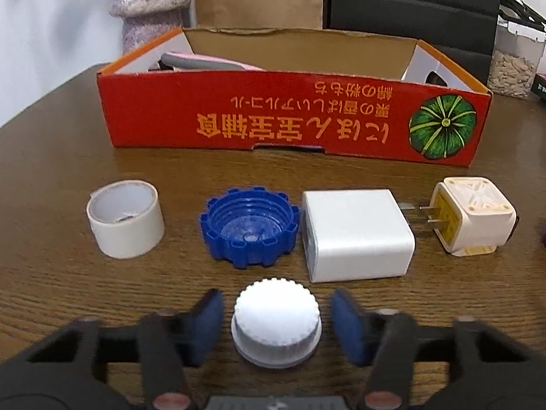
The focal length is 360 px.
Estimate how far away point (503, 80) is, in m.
0.47
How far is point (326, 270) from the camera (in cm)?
17.4
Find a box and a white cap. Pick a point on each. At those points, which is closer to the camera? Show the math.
Box: at (290, 112), depth ~ 26.9 cm
White cap: at (277, 333), depth ~ 13.9 cm
Compare the depths: 13.9 < 26.9
Answer: white cap
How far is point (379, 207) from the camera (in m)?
0.19
